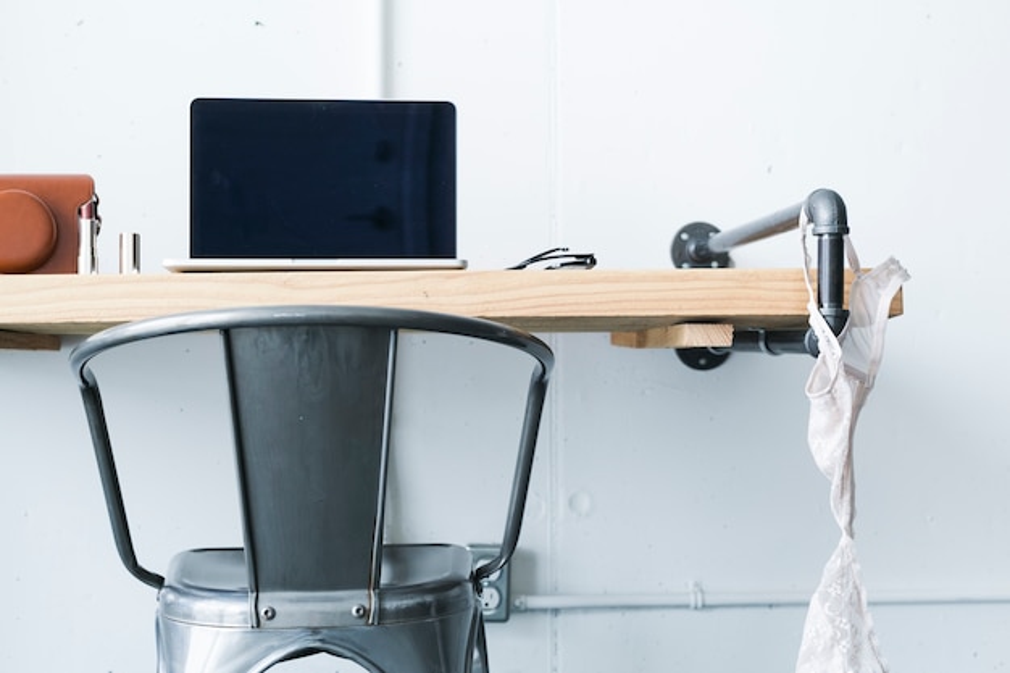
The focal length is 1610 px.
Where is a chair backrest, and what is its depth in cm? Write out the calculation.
Pixel: (310, 433)
Edges: (94, 436), (536, 430)
Size in the image = √((536 - 94)² + (436 - 430)²) = 442 px
True size ≈ 42.5 cm
Depth = focal length · true size / size in the image = 1610 · 42.5 / 442 = 154.8 cm
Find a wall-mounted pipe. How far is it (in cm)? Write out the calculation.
Pixel: (762, 228)
Edges: (678, 351), (847, 225)
Size in the image = √((847 - 678)² + (351 - 225)²) = 211 px
True size ≈ 25.0 cm
Depth = focal length · true size / size in the image = 1610 · 25.0 / 211 = 190.8 cm
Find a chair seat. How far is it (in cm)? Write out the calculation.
Pixel: (397, 589)
Edges: (158, 596), (471, 583)
Size in the image = √((471 - 158)² + (596 - 583)²) = 313 px
True size ≈ 31.9 cm
Depth = focal length · true size / size in the image = 1610 · 31.9 / 313 = 164.1 cm
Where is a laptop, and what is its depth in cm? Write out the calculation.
Pixel: (320, 186)
Edges: (191, 186), (455, 183)
Size in the image = √((455 - 191)² + (186 - 183)²) = 264 px
True size ≈ 33.5 cm
Depth = focal length · true size / size in the image = 1610 · 33.5 / 264 = 204.3 cm
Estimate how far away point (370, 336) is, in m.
1.540
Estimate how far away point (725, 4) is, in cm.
228.5
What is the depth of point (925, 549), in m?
2.269
